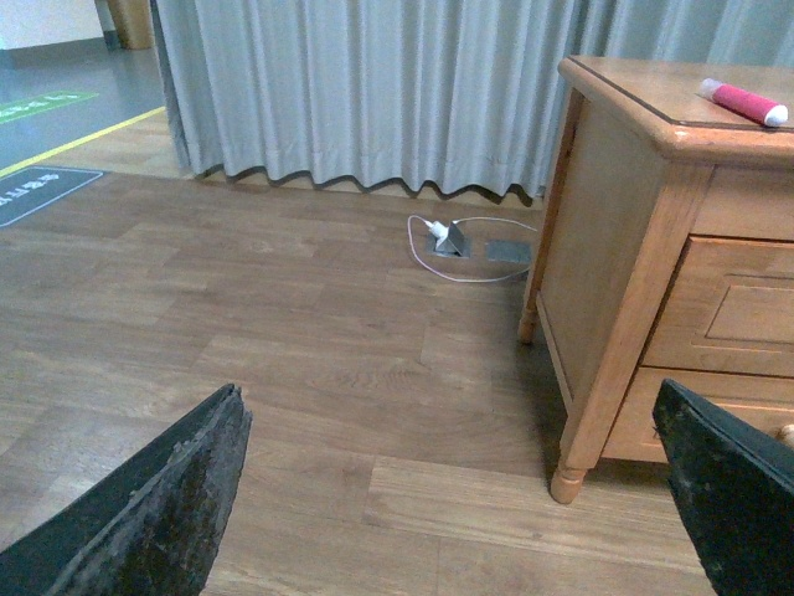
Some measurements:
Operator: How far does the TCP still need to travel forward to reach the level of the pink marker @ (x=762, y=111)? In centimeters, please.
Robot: Approx. 32.3 centimeters.
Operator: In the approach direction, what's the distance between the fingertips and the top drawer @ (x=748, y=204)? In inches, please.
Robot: Roughly 12.7 inches ahead of the tips.
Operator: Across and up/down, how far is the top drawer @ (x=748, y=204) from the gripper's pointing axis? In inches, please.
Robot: Go 11.4 inches to the right and 2.6 inches down.
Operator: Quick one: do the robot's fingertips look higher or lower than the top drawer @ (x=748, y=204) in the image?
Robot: In the image, the robot's fingertips appear lower than the top drawer @ (x=748, y=204).
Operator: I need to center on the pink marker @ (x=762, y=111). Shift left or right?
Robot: Right, I think.
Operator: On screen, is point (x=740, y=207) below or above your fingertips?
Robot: In the image, point (x=740, y=207) is above the fingertips.
